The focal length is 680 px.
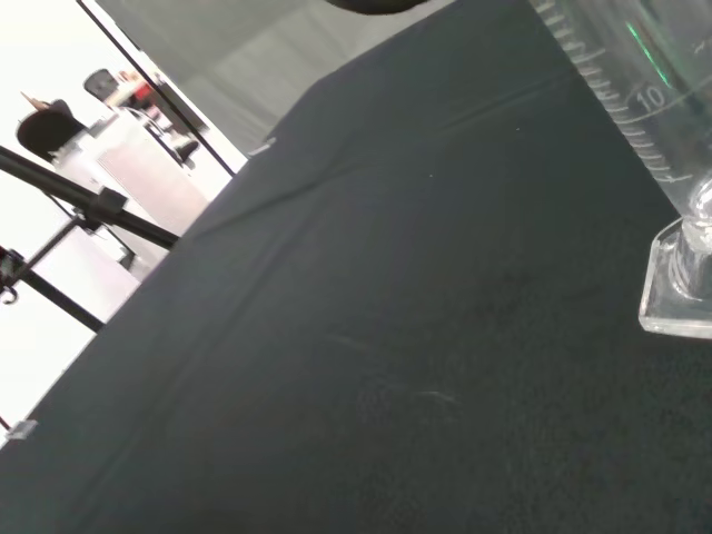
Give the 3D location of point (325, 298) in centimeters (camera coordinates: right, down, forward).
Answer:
(-2.1, 1.9, 42.2)

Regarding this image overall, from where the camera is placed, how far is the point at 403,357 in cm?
32.3

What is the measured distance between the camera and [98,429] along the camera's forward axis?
0.49 meters

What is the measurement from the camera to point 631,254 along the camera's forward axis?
278mm

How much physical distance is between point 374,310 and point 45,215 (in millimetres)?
2406

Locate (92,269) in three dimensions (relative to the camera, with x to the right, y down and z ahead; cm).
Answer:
(-99.3, 0.6, 255.2)

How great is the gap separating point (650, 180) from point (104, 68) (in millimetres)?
7459

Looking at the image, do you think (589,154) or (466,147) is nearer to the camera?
(589,154)

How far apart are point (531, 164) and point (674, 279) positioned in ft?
0.51

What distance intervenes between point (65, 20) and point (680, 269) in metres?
7.61

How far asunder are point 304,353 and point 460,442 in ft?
0.48

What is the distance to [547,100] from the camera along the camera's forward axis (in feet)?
1.45

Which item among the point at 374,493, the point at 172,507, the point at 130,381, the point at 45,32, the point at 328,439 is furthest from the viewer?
the point at 45,32

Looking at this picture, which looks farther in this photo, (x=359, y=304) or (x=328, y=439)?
(x=359, y=304)

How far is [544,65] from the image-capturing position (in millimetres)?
489

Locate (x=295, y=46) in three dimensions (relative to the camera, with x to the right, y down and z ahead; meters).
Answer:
(-0.135, -0.471, 1.445)

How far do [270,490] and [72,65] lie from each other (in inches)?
292.13

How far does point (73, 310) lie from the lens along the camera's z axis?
3.438ft

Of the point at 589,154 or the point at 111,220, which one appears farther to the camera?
the point at 111,220

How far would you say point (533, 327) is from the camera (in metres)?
0.28

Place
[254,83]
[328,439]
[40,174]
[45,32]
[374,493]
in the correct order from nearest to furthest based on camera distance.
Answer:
1. [374,493]
2. [328,439]
3. [40,174]
4. [254,83]
5. [45,32]

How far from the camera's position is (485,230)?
0.36 m

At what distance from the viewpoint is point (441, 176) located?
454 millimetres
